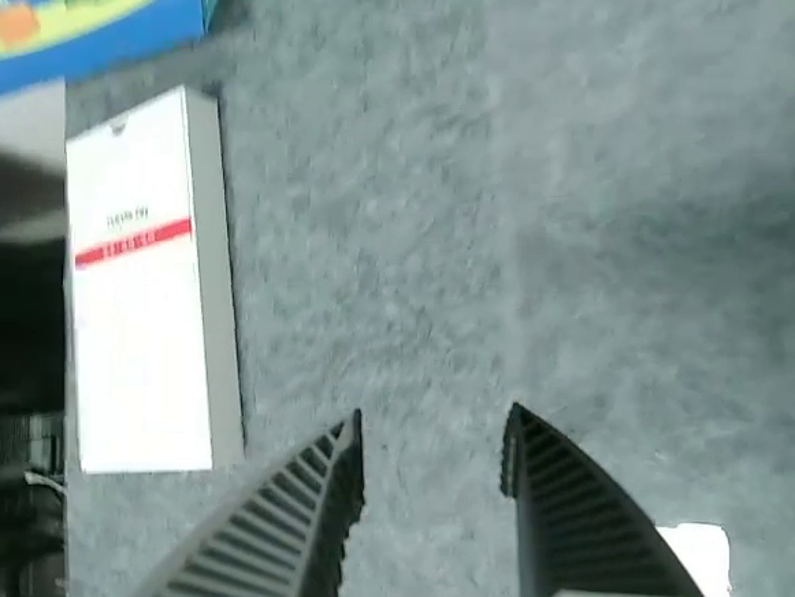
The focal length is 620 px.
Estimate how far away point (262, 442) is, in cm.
29.1
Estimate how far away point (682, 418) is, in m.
0.202
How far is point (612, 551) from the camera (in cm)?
8.7
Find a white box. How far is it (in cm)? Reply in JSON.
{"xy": [148, 288], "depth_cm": 29.8}
